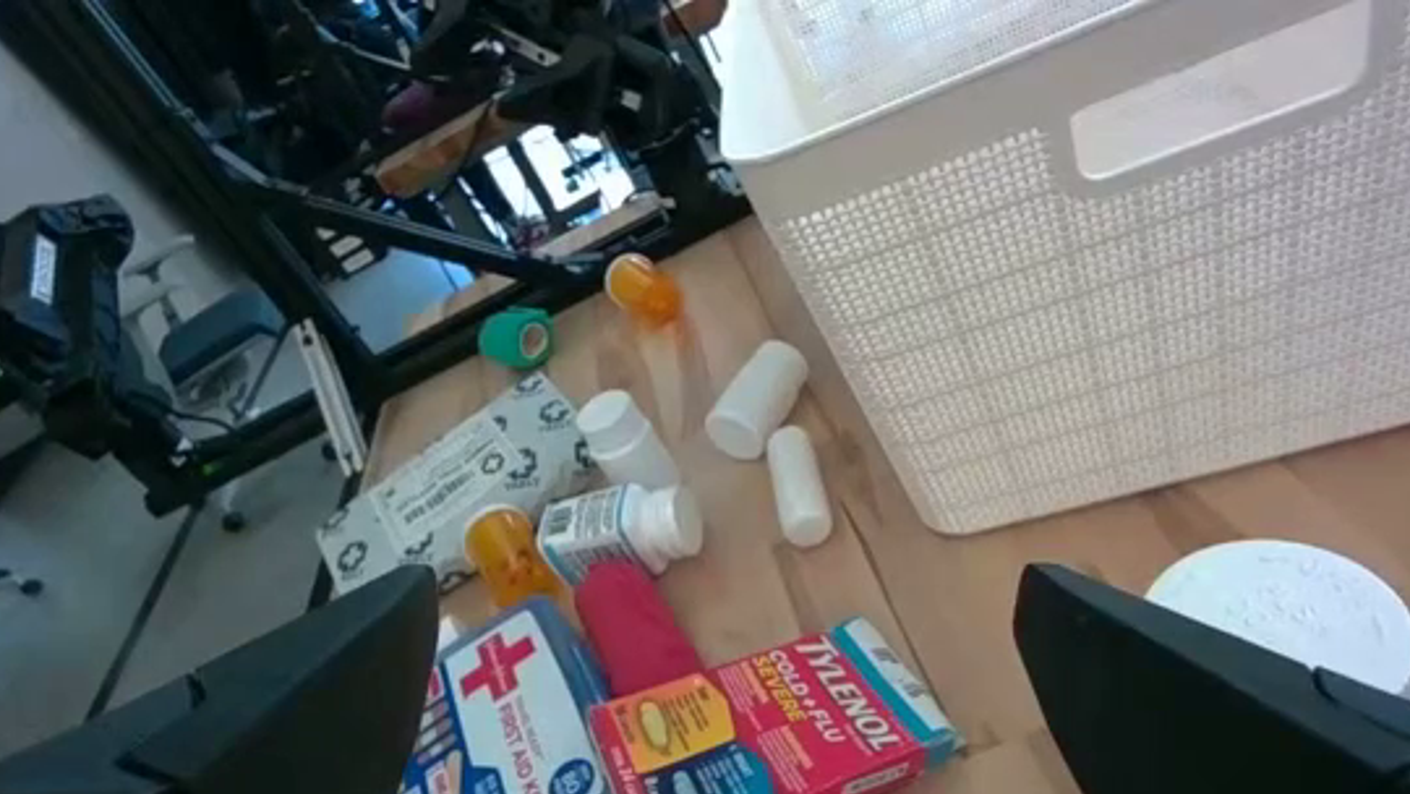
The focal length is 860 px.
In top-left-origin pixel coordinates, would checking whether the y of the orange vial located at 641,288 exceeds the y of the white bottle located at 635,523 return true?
No.
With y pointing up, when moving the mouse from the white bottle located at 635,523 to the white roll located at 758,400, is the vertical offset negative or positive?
Positive.
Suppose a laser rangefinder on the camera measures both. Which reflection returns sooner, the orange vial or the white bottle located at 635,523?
The white bottle.
